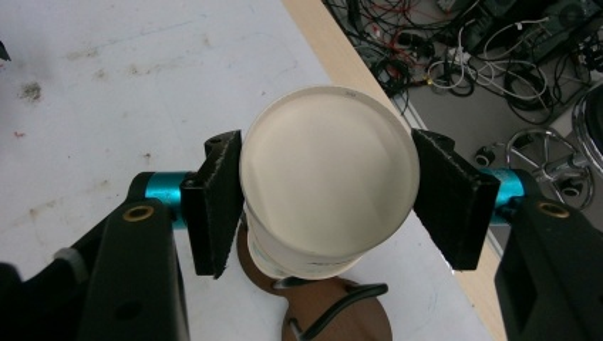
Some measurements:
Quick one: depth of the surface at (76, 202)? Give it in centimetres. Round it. It's roughly 31cm from the lens.
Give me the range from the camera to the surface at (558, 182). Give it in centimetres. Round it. 111cm or so.
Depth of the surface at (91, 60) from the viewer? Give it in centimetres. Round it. I'd say 38cm.
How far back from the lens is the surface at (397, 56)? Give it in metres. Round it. I'd estimate 1.31m.
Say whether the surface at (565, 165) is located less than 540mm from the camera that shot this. No
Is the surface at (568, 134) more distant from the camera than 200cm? No
